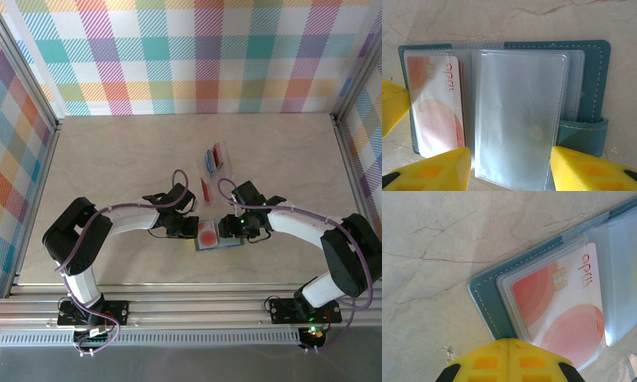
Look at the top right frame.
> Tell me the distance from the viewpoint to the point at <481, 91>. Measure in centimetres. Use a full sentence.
The distance from the camera to the point at <481, 91> is 10.3 centimetres.
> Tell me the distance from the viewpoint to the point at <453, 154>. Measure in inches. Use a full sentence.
The point at <453, 154> is at a depth of 3.1 inches.
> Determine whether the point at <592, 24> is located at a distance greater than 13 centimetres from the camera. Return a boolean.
false
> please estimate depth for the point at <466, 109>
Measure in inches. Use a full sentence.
The estimated depth of the point at <466, 109> from the camera is 4.5 inches.
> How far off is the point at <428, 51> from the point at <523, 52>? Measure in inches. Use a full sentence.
A string stretched from the point at <523, 52> to the point at <428, 51> would measure 2.9 inches.
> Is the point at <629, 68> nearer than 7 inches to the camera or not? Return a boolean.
true
